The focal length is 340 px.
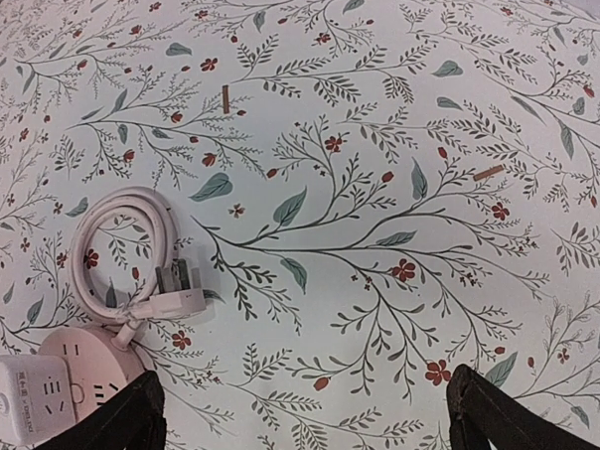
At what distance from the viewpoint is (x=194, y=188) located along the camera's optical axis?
0.250m

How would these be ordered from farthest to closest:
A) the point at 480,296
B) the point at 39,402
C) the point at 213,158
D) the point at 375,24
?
the point at 375,24
the point at 213,158
the point at 480,296
the point at 39,402

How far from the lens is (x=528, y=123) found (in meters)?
0.243

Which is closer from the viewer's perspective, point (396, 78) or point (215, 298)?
point (215, 298)

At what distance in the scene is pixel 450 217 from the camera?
0.751 feet

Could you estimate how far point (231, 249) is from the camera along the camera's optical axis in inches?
9.28

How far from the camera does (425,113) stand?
9.87 inches

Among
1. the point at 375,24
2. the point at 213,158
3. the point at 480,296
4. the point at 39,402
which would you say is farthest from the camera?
the point at 375,24

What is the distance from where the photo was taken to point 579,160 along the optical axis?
230 millimetres

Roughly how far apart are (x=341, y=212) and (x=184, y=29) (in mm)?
252

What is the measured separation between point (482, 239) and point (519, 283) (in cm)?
4.5

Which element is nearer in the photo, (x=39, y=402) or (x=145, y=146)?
(x=39, y=402)

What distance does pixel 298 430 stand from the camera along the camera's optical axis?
0.201 meters

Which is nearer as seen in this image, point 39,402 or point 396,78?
point 39,402

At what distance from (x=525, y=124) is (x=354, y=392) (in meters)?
0.258

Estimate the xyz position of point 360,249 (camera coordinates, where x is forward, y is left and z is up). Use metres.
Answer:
(0.229, -0.041, -0.017)

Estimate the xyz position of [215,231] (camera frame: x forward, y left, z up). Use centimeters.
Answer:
(24.0, 6.1, -0.5)

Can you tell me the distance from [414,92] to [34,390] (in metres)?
0.356

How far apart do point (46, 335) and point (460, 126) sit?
1.295ft

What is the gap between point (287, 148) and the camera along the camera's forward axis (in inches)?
9.91

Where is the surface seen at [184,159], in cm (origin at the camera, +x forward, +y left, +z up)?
(25.7, 9.3, 5.2)

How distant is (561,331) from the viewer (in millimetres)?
199

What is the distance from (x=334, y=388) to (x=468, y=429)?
13.9cm
